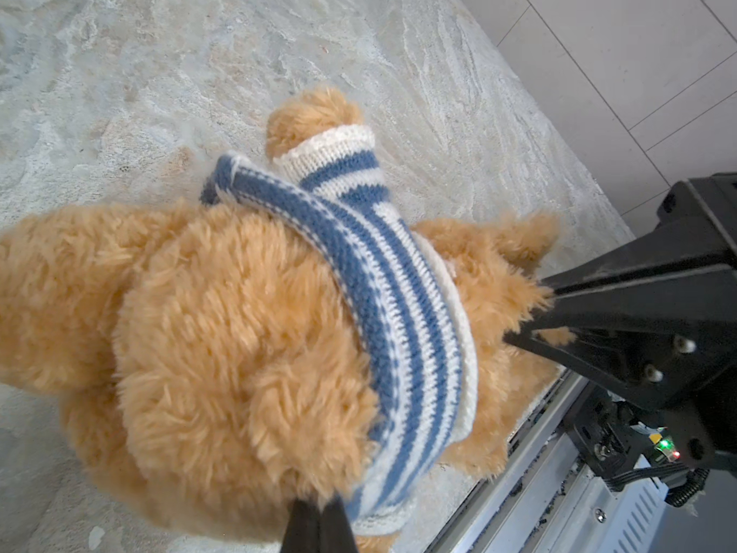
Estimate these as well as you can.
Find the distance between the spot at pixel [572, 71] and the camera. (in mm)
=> Maybe 636 millimeters.
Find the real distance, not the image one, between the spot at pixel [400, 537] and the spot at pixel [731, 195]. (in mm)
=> 238 millimeters or so.
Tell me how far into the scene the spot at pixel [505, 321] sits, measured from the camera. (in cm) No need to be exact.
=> The spot at pixel [505, 321] sits about 15 centimeters away.
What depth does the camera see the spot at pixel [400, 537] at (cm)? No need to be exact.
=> Roughly 24 centimeters.
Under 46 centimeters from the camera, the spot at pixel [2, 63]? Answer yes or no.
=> Yes.
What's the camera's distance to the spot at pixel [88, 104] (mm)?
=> Approximately 248 millimeters.
